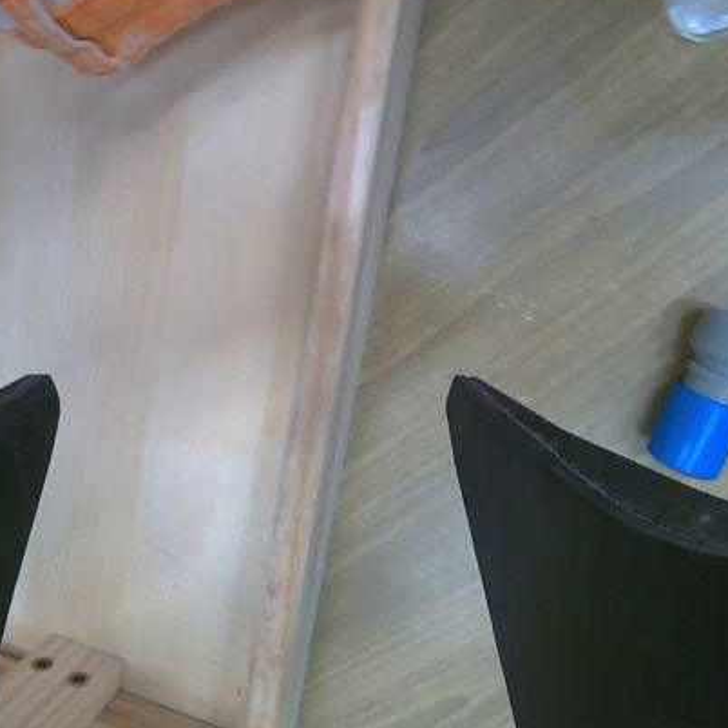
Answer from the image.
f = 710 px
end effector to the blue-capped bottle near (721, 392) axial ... 6.3 cm
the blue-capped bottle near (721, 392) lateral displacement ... 17.3 cm right
